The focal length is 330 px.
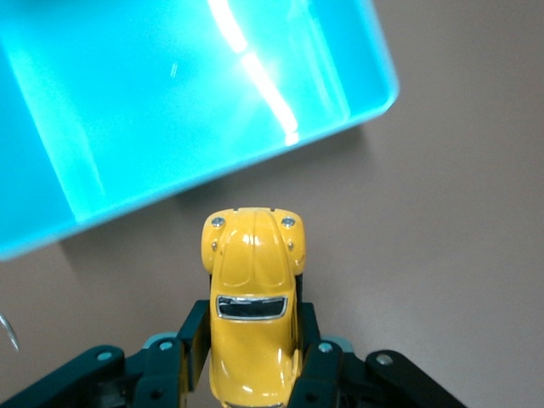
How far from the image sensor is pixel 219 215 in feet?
0.50

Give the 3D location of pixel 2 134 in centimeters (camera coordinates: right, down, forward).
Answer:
(-23.9, -6.4, 28.6)

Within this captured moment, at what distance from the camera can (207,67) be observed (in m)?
0.33

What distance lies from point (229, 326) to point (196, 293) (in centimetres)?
22.3

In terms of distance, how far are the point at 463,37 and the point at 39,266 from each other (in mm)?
493

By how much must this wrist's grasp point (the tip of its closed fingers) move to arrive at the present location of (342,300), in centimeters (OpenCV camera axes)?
(8.2, 3.6, 18.2)

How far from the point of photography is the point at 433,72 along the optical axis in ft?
1.07

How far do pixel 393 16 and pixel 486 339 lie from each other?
347 millimetres

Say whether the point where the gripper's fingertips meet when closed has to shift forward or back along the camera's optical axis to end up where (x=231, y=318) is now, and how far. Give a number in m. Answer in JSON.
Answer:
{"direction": "back", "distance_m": 0.027}

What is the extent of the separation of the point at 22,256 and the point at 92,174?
0.12m

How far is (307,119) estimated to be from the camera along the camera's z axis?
331 mm

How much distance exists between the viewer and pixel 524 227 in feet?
1.11

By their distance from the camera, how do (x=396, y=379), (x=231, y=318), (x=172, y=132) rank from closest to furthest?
1. (x=396, y=379)
2. (x=231, y=318)
3. (x=172, y=132)

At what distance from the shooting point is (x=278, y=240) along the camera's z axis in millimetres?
142

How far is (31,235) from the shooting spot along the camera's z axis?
0.895 feet

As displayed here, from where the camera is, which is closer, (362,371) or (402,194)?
(362,371)

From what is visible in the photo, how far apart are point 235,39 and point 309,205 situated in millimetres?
181

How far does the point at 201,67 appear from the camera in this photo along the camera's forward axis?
32.7 centimetres

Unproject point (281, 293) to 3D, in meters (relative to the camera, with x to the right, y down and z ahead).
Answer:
(0.003, 0.037, 0.140)

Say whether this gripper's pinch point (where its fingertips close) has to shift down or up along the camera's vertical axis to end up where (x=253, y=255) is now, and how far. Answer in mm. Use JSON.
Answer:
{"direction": "up", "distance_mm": 42}

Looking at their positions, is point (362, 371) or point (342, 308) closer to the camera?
point (362, 371)

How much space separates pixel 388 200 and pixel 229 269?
0.793 ft

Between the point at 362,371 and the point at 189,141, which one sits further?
the point at 189,141

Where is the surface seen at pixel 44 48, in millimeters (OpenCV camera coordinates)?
(-230, -159, 326)

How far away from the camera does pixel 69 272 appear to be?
0.35 meters

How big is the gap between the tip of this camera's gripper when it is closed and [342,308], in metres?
0.20

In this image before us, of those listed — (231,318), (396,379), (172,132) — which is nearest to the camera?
(396,379)
